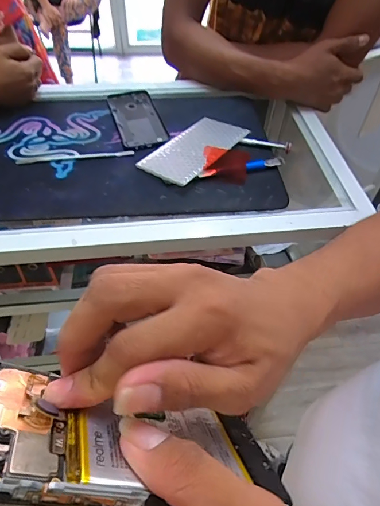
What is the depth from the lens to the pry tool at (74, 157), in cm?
52.6
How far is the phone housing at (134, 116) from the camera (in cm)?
60.4
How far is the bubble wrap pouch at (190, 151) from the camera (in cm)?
54.0
